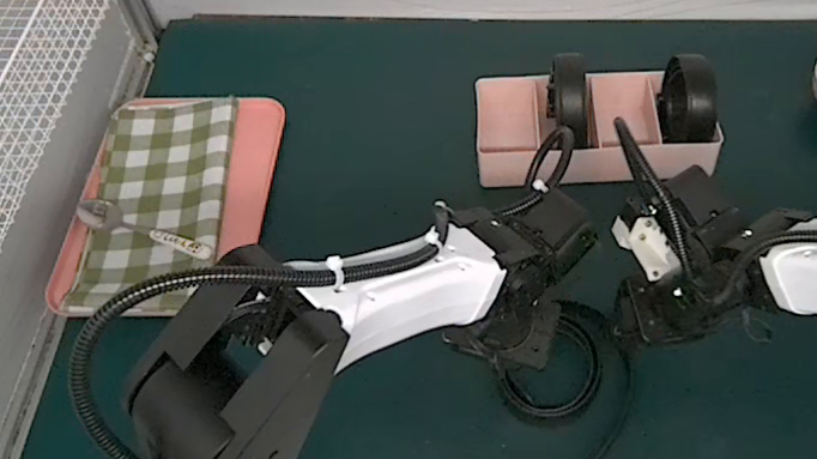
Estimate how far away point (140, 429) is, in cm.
50.7
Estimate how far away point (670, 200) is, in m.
0.77
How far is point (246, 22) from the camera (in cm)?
124.1
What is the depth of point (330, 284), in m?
0.53
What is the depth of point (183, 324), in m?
0.51
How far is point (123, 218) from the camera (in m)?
1.02
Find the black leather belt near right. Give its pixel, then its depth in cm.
(566, 98), 98.5 cm
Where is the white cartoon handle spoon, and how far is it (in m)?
(98, 213), 1.001 m
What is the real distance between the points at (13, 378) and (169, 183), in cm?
25.9
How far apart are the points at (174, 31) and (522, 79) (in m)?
0.53
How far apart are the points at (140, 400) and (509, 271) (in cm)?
26.2
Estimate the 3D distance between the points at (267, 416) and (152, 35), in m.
0.90
